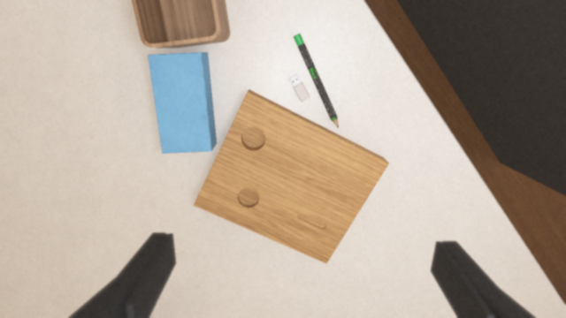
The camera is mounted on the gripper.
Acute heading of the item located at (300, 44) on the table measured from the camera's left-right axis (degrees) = 64
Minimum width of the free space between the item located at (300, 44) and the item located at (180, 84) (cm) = 10.7
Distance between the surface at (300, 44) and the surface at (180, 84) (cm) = 15.0
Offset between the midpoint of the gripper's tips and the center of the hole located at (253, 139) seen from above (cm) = 5.5
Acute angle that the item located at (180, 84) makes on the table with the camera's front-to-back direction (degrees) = 1
